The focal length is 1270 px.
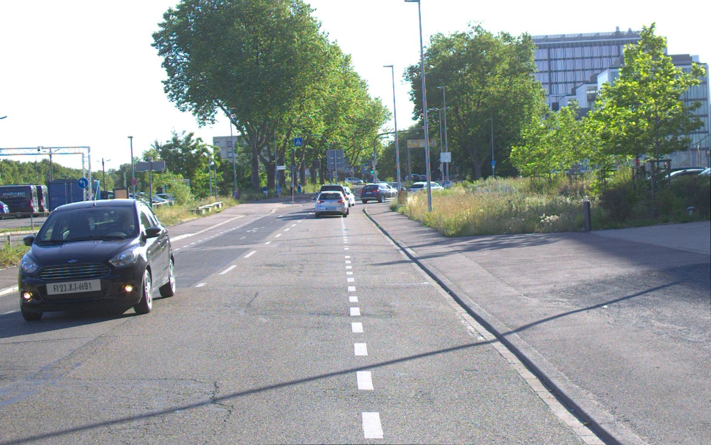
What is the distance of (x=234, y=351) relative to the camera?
11.8 metres

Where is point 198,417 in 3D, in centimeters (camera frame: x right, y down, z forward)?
(-103, 132, 845)

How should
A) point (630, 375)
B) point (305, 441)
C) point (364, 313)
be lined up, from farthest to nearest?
point (364, 313) → point (630, 375) → point (305, 441)

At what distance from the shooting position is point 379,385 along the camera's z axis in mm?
9938

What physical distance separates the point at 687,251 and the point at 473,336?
10863 mm

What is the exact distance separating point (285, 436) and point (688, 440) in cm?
245

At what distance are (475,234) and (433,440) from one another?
2564 cm

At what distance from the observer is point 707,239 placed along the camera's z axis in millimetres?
25622

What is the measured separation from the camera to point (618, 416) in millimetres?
8581

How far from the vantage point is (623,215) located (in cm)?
3608

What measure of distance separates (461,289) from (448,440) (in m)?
10.9

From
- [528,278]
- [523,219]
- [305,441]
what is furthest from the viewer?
[523,219]

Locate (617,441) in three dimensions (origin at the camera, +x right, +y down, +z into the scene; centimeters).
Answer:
(165, 139, 793)

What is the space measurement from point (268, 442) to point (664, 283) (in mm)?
10490

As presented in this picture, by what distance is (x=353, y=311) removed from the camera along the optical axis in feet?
50.8

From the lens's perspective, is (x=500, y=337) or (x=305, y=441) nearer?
(x=305, y=441)

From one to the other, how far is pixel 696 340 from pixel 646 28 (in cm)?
3158

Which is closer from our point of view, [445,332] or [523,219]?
[445,332]

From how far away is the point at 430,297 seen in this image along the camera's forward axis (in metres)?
17.4

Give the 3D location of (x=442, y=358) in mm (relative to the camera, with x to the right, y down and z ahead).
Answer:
(803, 1252, 11404)

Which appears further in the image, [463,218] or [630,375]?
[463,218]

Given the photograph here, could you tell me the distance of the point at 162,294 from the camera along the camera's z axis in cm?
1731

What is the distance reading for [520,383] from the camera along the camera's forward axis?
10168mm
